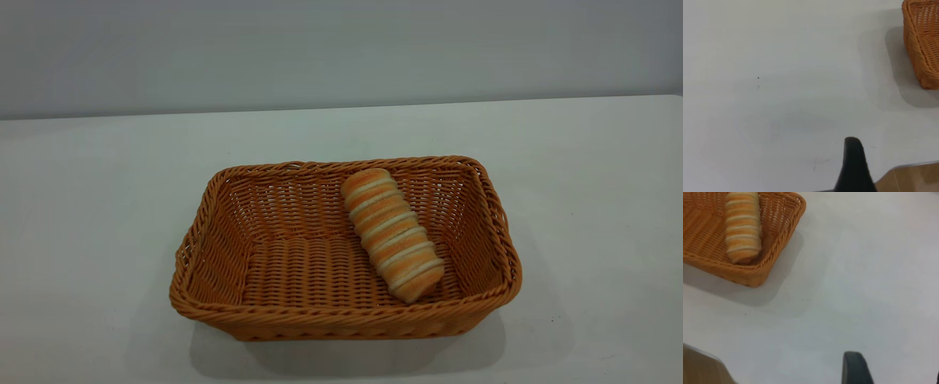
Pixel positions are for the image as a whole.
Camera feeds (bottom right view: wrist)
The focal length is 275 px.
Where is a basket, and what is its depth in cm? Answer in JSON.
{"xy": [772, 260], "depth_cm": 40.5}
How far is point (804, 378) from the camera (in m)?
0.414
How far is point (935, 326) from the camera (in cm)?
47.6
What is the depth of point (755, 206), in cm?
49.1
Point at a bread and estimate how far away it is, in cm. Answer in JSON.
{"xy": [743, 226], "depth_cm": 47.3}
